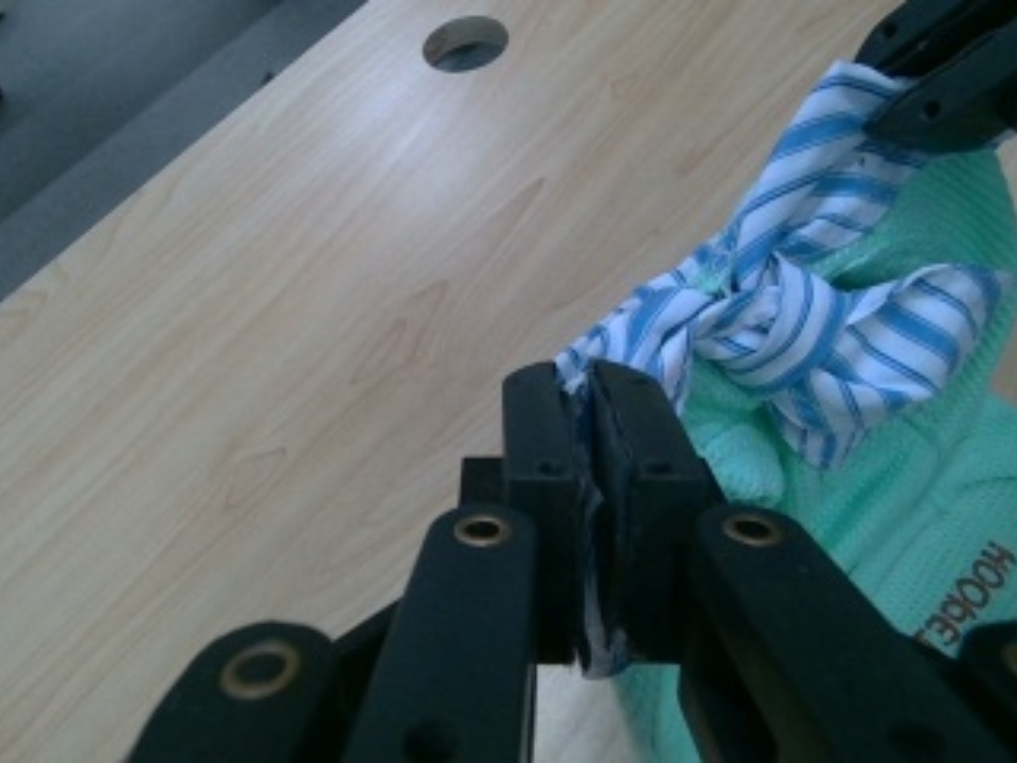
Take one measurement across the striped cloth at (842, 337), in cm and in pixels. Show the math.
Real span: about 4.4 cm
Edges: (726, 226), (910, 402)
Span in the image = sqrt((910 - 726)^2 + (402 - 226)^2) = 255 px
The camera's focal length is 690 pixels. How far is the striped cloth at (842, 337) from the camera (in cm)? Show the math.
Depth = focal length * real span / span in the image = 690 * 4.4 / 255 = 11.9 cm
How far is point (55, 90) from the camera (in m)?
1.33
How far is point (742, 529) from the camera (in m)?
0.07
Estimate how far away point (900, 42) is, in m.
0.13
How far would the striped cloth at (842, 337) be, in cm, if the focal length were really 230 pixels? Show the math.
Depth = focal length * real span / span in the image = 230 * 4.4 / 255 = 4.0 cm
